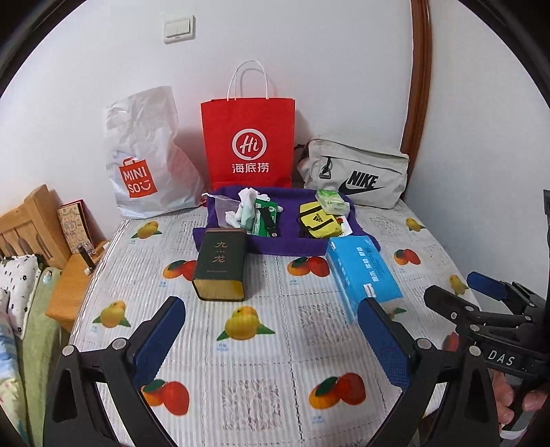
Question: Give me the depth of the grey pouch seen at (354, 177). Measure in cm. Number only.
Answer: 53.6

Question: Give me the depth of the white plastic bag seen at (148, 161). Measure in cm. Number only.
Answer: 38.1

Question: Give me the depth of the red paper bag seen at (248, 137). Measure in cm. Number only.
Answer: 47.1

